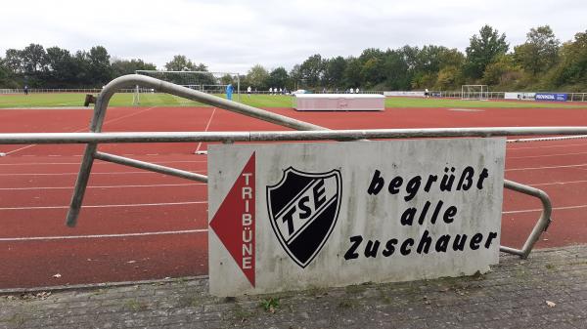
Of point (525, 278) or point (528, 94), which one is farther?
point (528, 94)

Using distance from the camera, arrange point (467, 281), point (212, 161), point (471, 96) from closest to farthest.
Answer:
point (212, 161)
point (467, 281)
point (471, 96)

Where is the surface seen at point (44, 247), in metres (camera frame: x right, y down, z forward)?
(-2.52, 0.84, 4.53)

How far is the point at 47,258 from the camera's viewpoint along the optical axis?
13.8 feet

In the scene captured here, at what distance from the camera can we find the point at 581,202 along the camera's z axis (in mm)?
6438

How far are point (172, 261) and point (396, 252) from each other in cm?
208

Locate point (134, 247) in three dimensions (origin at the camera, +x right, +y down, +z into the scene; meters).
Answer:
(-1.60, 0.84, 4.51)

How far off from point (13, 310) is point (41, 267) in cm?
126

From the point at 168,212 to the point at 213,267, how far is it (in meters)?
3.24

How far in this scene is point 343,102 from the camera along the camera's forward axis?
1120 inches

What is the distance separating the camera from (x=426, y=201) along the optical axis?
3.15m

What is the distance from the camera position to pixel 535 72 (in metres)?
72.2

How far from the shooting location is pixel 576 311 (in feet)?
9.34

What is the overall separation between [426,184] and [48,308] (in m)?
2.62

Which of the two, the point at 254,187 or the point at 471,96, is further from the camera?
the point at 471,96

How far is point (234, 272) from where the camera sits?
2.88 metres

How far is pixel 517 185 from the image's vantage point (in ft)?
11.3

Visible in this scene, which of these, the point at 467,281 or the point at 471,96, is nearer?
the point at 467,281

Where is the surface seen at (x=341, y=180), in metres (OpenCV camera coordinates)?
(0.32, 0.10, 2.96)

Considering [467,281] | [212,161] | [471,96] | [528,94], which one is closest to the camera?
[212,161]

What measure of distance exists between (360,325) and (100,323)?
5.08ft

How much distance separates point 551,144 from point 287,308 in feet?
39.3

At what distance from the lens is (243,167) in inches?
109
